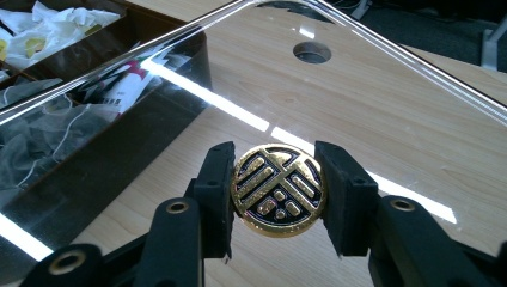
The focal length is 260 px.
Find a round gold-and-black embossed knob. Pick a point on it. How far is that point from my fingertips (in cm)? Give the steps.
Where the fingertips would meet: at (273, 158), depth ≈ 11.2 cm
Round gold-and-black embossed knob: at (279, 194), depth ≈ 8.3 cm
Ahead = object depth − fingertip depth = 8.3 − 11.2 = -2.9 cm
Right of the fingertips ≈ -0.1 cm
Down from the fingertips ≈ 1.0 cm
Distance = √(ahead² + right² + down²) = √((-2.9)² + (-0.1)² + 1.0²) = 3.1 cm
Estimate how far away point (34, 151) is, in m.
0.175
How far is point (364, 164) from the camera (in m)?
0.234
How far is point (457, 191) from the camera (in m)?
0.219
